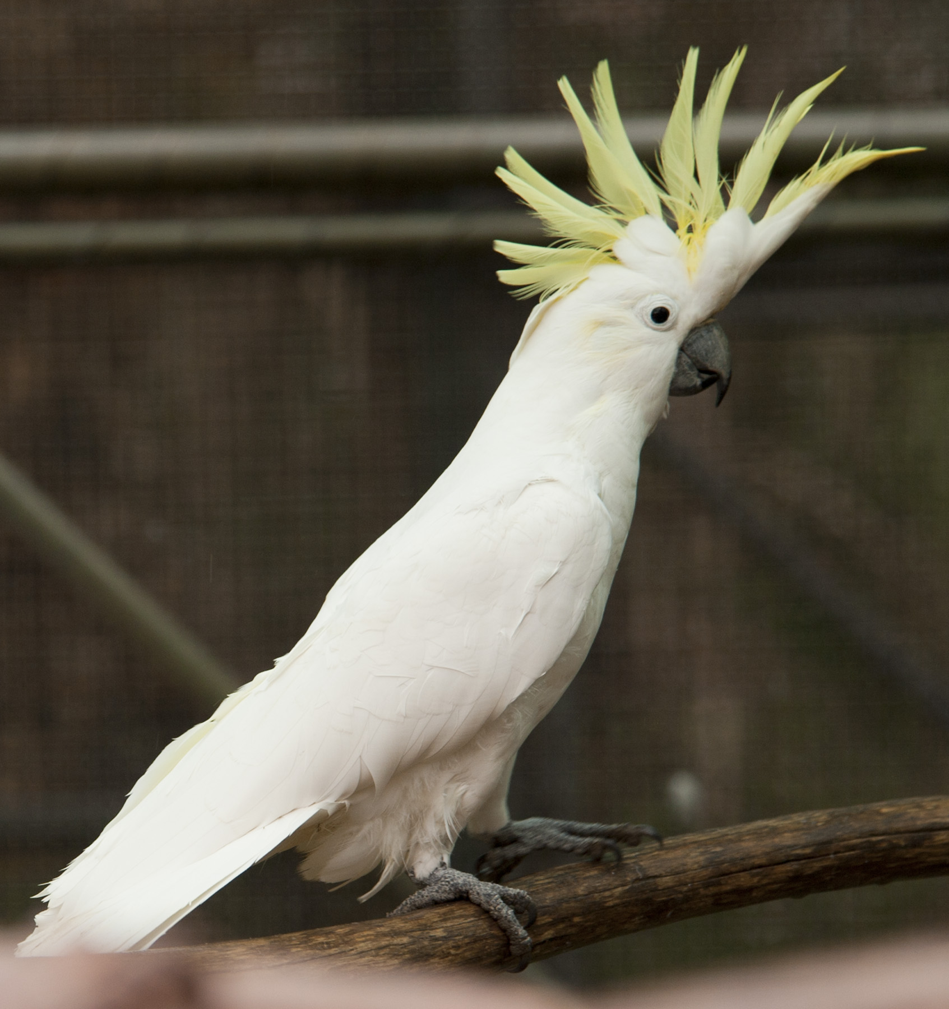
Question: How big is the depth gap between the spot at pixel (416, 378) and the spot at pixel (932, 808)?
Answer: Close to 16.5 cm.

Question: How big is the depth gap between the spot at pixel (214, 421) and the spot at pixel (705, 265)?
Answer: Close to 22.9 cm.

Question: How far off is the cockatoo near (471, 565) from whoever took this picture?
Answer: The depth is 70.2 cm.

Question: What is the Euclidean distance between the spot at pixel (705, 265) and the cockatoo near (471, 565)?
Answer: roughly 19.5 cm

